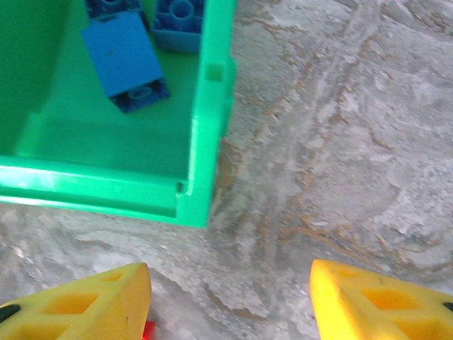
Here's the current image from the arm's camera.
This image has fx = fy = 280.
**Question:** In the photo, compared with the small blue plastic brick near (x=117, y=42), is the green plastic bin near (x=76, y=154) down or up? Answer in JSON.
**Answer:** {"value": "down"}

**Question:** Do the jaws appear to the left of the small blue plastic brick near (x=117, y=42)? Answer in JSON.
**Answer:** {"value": false}

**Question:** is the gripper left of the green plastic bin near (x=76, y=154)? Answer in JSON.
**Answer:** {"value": false}

